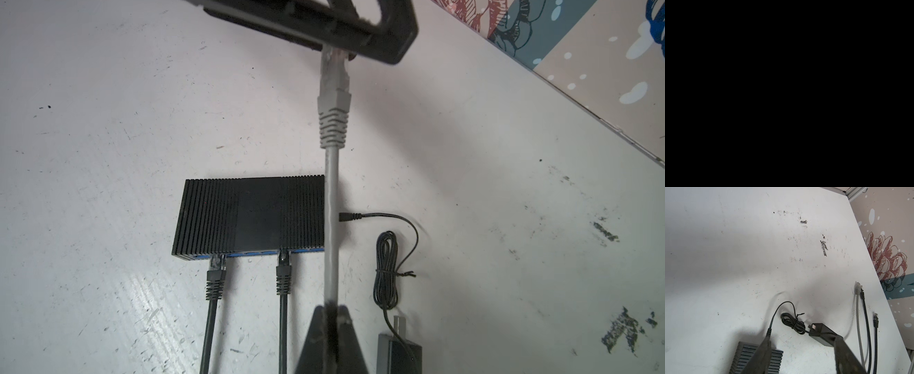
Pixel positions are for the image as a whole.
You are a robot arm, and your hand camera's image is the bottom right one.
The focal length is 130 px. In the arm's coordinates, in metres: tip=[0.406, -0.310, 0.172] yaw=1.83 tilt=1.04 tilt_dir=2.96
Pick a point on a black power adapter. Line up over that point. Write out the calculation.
Black power adapter: at (823, 334)
Where the gripper would land: (741, 337)
Gap right in the picture ≈ 0.140 m
Gap up in the picture ≈ 0.001 m
Picture right, in the arm's axes = (cos(yaw), sin(yaw)) = (cos(1.83), sin(1.83)) = (-0.256, 0.967)
Picture up, in the arm's axes = (-sin(yaw), cos(yaw)) = (-0.967, -0.256)
Move = gap right × picture right + gap up × picture up = 0.140 × (-0.256, 0.967) + 0.001 × (-0.967, -0.256) = (-0.037, 0.135) m
Goal = tip + move = (0.406, -0.310) + (-0.037, 0.135) = (0.369, -0.175) m
Length of the move = √((-0.037)² + 0.135²) = 0.140 m
Lined up to begin with (within 0.02 m)? 0.140 ≥ 0.02, so no
